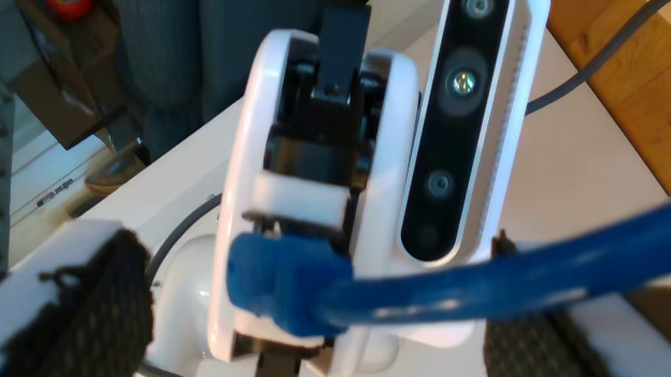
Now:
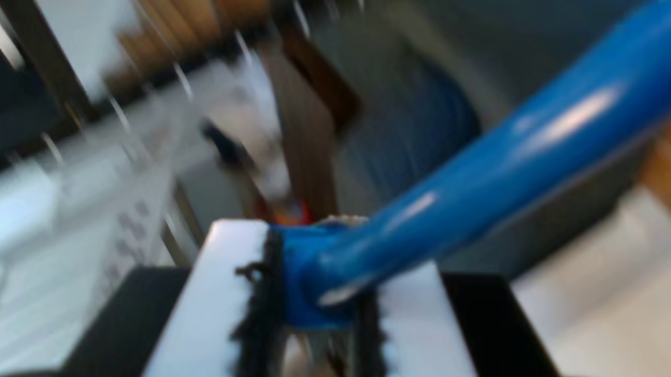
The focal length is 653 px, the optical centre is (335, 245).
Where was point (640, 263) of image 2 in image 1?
[432, 20]
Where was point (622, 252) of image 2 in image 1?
[415, 10]
